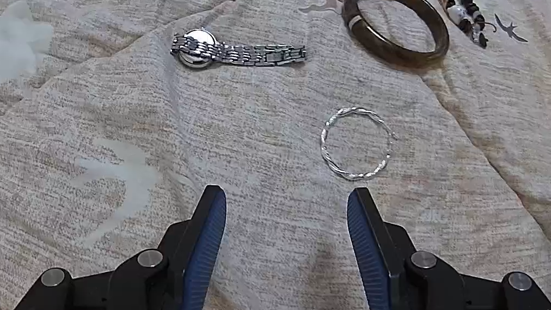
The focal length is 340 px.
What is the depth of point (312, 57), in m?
0.19
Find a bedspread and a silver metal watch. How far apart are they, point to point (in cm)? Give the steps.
Bedspread: pixel (26, 125), depth: about 13.9 cm
Silver metal watch: pixel (195, 49), depth: about 18.0 cm
Difference across the image: about 9.7 cm
Depth difference = 18.0 - 13.9 = 4.1 cm
Total distance = sqrt(difference across the image^2 + depth difference^2) = sqrt(9.7^2 + 4.1^2) = 10.5 cm
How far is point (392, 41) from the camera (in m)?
0.20
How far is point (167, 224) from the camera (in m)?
0.14
